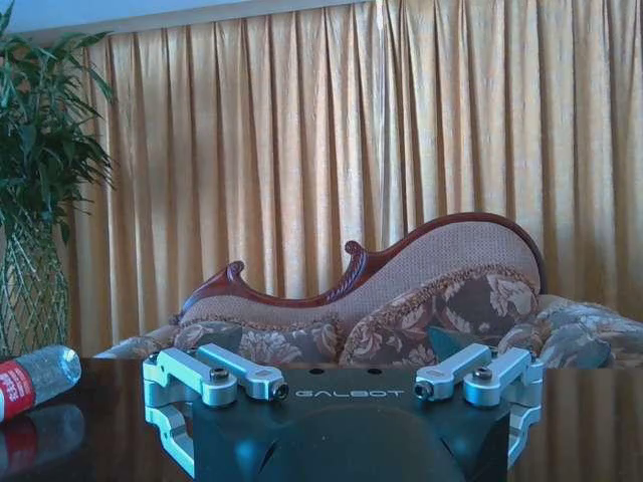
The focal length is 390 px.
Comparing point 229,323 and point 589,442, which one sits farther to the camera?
point 229,323

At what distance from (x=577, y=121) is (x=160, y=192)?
2487 mm

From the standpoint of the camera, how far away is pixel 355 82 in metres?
2.283

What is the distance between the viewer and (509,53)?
7.175ft

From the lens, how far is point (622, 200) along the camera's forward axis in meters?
2.106

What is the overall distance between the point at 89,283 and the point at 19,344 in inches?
27.79

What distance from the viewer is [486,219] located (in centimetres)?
168.5

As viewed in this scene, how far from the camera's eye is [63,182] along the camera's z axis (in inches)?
75.73

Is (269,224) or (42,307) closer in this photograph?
(42,307)

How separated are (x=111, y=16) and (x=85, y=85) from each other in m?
0.569

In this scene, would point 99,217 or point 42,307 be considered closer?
point 42,307

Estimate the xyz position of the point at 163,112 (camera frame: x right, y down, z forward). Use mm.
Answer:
(-976, -832, 2488)

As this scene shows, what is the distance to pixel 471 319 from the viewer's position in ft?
4.641

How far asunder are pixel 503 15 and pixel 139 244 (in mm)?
2561

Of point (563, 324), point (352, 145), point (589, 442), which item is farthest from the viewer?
point (352, 145)

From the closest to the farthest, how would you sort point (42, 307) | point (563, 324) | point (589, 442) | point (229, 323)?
1. point (589, 442)
2. point (563, 324)
3. point (229, 323)
4. point (42, 307)

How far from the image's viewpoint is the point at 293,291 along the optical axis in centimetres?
237.0

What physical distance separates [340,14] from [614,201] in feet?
6.092

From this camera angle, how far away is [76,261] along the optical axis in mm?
2588

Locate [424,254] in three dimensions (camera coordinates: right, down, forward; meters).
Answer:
(0.465, 0.048, 1.697)

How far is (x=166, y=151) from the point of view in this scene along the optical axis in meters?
2.494

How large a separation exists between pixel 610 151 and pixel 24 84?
120.97 inches

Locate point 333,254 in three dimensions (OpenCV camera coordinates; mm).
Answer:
(97, 66, 2348)
